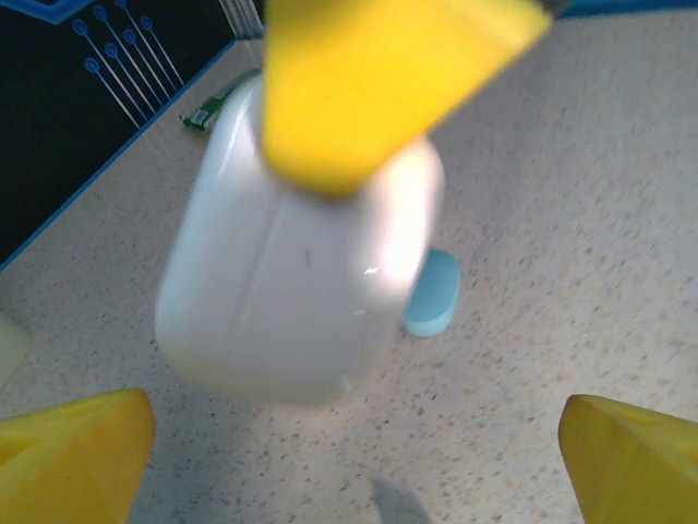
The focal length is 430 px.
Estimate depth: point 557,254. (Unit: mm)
294mm
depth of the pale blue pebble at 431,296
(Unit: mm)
270mm
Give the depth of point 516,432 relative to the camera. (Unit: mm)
231mm
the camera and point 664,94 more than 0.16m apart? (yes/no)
yes
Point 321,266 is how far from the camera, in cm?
7.7cm
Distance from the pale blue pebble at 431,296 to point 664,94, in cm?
29.5cm
